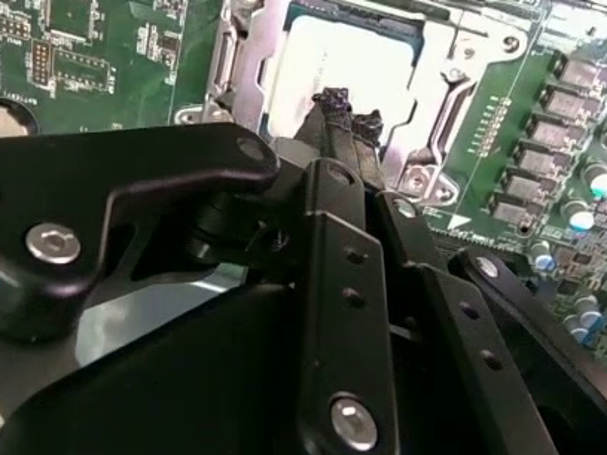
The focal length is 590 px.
1. How much is the distance from point (563,18) to the cpu cover at (244,46) (cm)? If something is missing from the image, reply not visible.
~9.6 centimeters.
2. Figure out whether point (259,406) or point (576,140) is nearer the camera.
Point (259,406).
3. i need the depth for point (235,376)
In cm, please.
~7.3 centimeters.
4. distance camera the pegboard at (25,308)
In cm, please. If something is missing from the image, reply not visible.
not visible
